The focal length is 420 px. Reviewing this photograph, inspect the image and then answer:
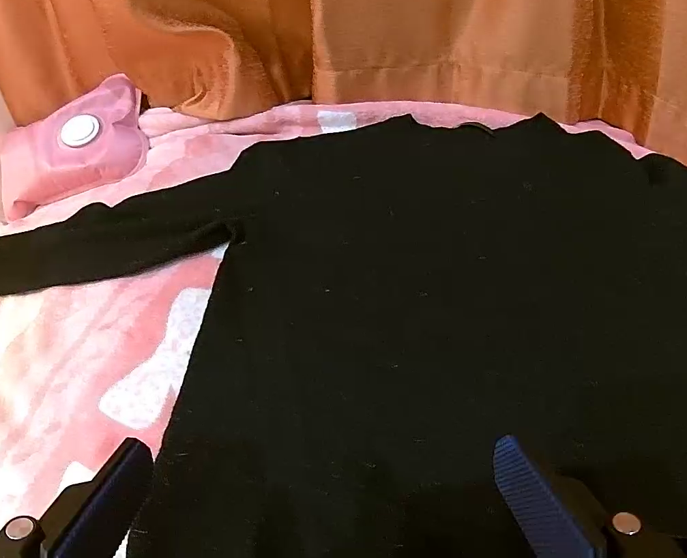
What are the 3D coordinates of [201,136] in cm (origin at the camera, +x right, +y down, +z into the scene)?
(-16.2, -16.8, 45.0)

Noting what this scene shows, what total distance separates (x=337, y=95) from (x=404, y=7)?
0.128 metres

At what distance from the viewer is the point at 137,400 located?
0.717 ft

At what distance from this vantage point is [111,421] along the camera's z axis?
20.9 centimetres

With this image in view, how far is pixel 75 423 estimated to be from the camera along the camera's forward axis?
0.208m

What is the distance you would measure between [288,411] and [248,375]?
3.4 cm

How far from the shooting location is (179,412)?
209mm

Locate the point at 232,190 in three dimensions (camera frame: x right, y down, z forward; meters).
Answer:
(-0.101, -0.083, 0.376)

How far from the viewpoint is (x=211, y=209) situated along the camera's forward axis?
0.353m

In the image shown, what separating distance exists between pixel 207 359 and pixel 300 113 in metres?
0.329

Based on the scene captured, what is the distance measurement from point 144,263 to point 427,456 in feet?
0.834

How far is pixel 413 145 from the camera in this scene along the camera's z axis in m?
0.401

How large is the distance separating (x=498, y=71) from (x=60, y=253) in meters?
0.484

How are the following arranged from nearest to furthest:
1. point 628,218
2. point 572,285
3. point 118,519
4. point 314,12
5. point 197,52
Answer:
point 118,519, point 572,285, point 628,218, point 314,12, point 197,52

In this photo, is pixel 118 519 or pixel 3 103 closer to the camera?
pixel 118 519

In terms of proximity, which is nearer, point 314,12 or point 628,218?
point 628,218

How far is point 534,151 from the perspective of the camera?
0.380 m

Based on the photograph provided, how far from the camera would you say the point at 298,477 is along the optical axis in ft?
0.589

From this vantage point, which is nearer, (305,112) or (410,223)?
(410,223)

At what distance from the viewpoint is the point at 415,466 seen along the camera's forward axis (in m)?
0.179

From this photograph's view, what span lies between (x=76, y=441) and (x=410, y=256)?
247 mm

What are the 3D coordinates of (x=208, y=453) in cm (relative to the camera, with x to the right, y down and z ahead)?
(-6.8, 8.7, 19.0)

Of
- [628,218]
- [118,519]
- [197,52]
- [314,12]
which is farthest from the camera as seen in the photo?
[197,52]
